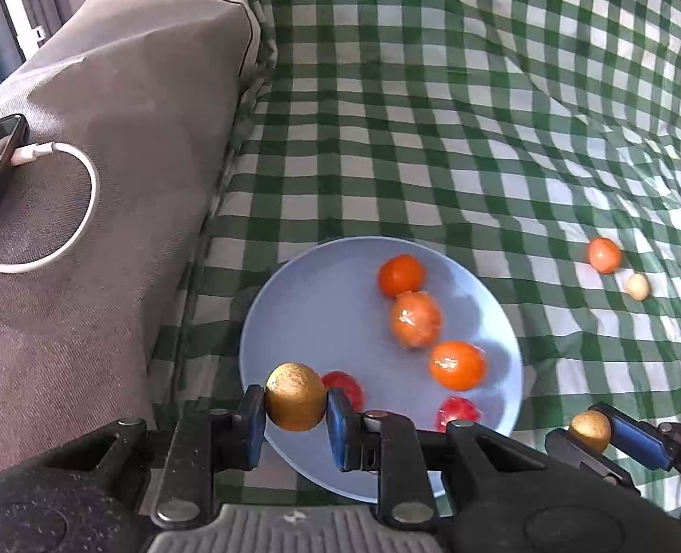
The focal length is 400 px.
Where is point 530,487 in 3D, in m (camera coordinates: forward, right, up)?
(0.061, 0.037, -0.038)

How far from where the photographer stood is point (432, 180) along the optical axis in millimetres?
397

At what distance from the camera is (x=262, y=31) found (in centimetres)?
41.7

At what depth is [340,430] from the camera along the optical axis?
10.7 cm

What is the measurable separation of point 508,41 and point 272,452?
1.901ft

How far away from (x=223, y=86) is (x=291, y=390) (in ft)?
1.037

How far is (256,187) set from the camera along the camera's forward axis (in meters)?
0.364

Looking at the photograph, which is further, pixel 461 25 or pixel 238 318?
pixel 461 25

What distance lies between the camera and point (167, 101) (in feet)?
0.797

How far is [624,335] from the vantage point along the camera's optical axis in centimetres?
31.1

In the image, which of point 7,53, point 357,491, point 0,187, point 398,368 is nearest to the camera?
point 0,187

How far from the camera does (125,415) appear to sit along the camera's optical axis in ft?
0.524

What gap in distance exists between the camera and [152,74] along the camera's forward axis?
23.3 centimetres

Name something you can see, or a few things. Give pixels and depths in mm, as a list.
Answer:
- grey cushion [123,130]: 204 mm
- golden ball [296,397]: 133 mm
- blue plate [310,317]: 278 mm
- checked cloth [470,130]: 450 mm

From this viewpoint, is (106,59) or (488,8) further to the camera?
(488,8)

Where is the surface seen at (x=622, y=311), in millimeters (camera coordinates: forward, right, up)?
(327, 287, -30)

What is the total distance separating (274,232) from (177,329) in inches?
4.73

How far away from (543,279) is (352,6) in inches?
16.46
